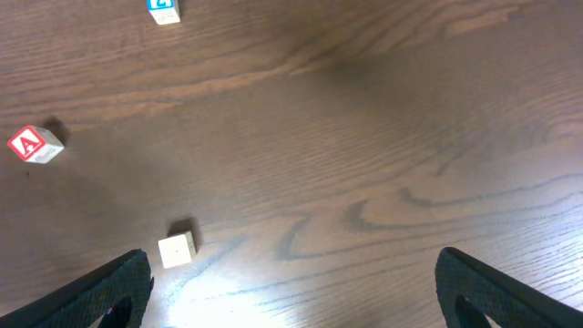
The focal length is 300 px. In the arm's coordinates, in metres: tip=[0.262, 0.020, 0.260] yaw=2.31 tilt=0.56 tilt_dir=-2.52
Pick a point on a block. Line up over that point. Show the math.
Block: pixel (35, 144)
Going straight down, the gripper lands at: (273, 218)
Gap right in the image ≈ -0.263 m
Gap up in the image ≈ 0.081 m
Image right, in the arm's axes = (cos(yaw), sin(yaw)) = (cos(2.31), sin(2.31)) = (-0.674, 0.739)
Image up, in the arm's axes = (-sin(yaw), cos(yaw)) = (-0.739, -0.674)
Move = gap right × image right + gap up × image up = -0.263 × (-0.674, 0.739) + 0.081 × (-0.739, -0.674) = (0.117, -0.249) m
Goal = tip + move = (0.262, 0.020) + (0.117, -0.249) = (0.379, -0.229) m
Length of the move = √(0.117² + (-0.249)²) = 0.275 m
Lined up already (within 0.02 m)? 0.275 ≥ 0.02, so no
